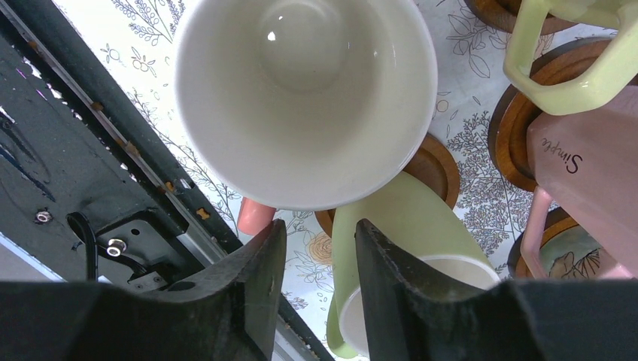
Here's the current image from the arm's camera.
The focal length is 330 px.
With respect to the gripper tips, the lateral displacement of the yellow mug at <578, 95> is 8.7 centimeters to the right.
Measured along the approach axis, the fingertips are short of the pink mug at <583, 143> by 4.4 centimeters.
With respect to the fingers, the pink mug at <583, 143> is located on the right.
